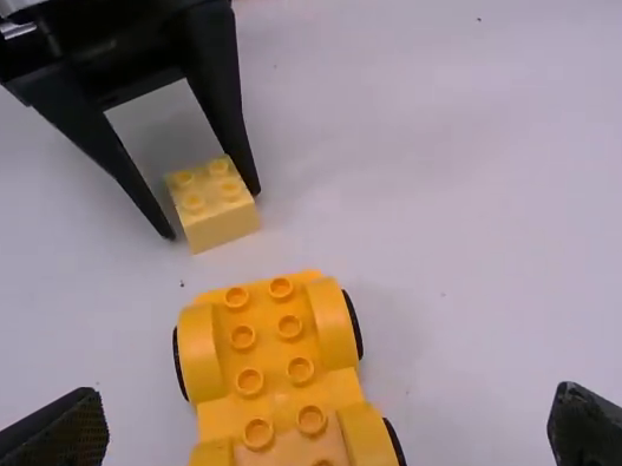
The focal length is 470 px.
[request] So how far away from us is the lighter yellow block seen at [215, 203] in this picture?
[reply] I'd estimate 199 millimeters.
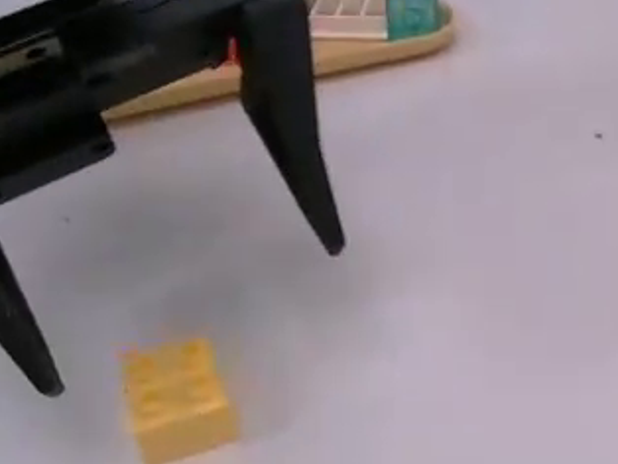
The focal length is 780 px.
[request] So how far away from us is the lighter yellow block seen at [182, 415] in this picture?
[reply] I'd estimate 247 millimeters.
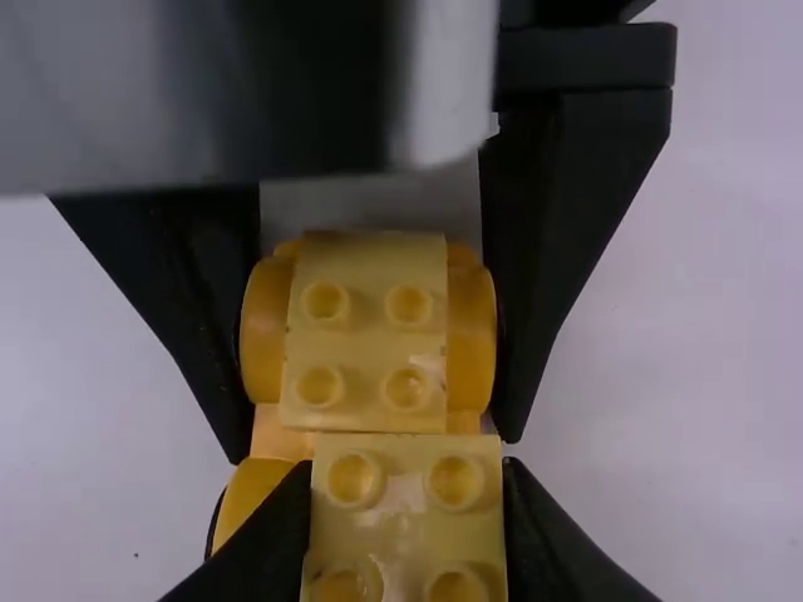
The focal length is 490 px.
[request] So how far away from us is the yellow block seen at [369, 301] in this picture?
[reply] I'd estimate 94 millimeters.
